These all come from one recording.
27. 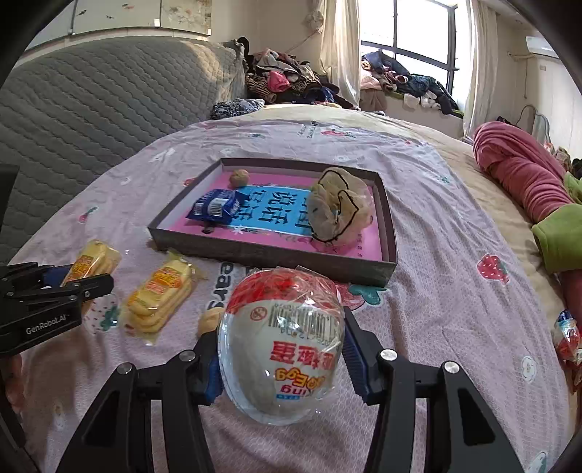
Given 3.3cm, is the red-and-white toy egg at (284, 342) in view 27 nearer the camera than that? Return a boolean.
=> false
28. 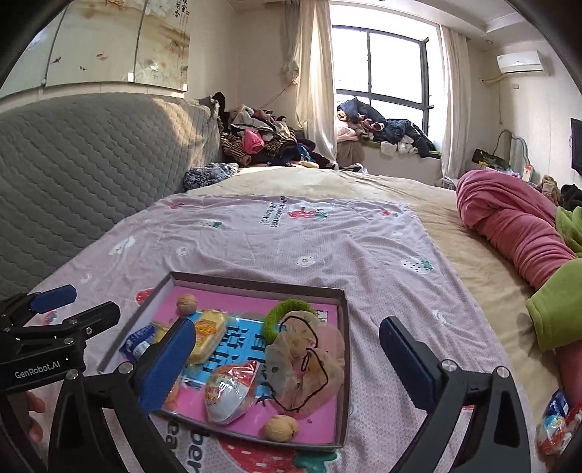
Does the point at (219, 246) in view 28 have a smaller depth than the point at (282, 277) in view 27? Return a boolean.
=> false
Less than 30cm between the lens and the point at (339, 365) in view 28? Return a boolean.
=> true
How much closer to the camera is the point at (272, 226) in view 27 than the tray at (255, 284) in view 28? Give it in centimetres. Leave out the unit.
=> 6.0
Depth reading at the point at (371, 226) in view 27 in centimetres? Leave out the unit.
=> 28.8
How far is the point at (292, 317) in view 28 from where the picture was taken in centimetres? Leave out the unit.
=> 23.8
